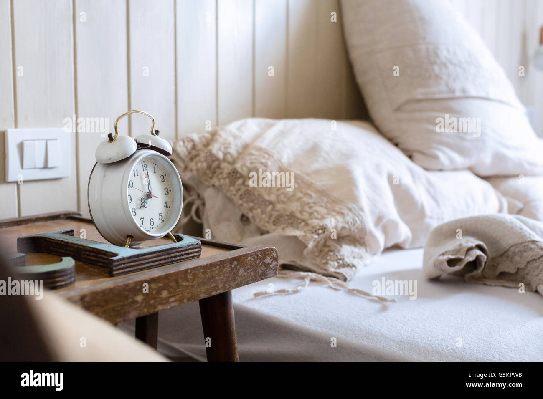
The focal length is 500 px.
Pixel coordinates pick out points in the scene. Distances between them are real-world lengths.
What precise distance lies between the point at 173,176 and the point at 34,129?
0.40 metres

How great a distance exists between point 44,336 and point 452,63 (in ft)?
4.56

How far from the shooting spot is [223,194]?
1100mm

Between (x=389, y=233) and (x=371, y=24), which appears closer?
(x=389, y=233)

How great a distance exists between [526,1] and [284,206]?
7.15 ft

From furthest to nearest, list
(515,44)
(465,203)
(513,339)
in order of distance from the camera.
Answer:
(515,44) → (465,203) → (513,339)

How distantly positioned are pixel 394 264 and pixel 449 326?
32cm

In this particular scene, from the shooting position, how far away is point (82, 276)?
547 millimetres

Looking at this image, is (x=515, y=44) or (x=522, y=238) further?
(x=515, y=44)

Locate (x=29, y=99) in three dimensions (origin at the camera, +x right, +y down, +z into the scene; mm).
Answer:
(-441, -183, 905)

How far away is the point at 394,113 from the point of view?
55.5 inches

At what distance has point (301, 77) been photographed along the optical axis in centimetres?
147

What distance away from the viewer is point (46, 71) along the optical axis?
0.92 meters

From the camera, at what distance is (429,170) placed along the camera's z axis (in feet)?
4.30

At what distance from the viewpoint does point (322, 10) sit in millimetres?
1498

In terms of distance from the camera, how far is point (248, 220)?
1103 mm

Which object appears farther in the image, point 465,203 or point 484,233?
point 465,203

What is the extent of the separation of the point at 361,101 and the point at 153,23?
0.82m

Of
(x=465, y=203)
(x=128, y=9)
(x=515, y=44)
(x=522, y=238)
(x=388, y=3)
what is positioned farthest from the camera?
(x=515, y=44)

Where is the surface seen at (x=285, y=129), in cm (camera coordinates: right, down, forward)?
(3, -17, 117)

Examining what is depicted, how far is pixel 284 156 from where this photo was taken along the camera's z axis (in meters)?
1.08

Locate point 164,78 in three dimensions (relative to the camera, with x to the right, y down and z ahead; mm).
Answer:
(-243, -274, 1124)
